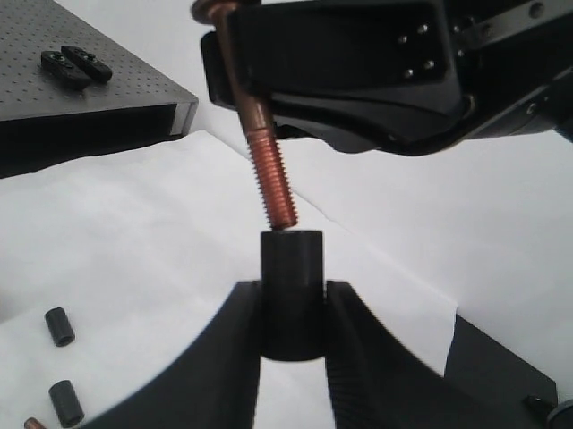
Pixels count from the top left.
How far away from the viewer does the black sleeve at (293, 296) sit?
Roughly 11.2 centimetres.
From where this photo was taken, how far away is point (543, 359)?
Roughly 74.1 centimetres.
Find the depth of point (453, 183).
Roughly 71.9 centimetres.
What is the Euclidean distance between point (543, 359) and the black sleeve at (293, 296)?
Roughly 79.8 centimetres.
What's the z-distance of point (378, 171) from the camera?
Roughly 77.1 centimetres.
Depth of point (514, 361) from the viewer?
Roughly 72.8 centimetres.
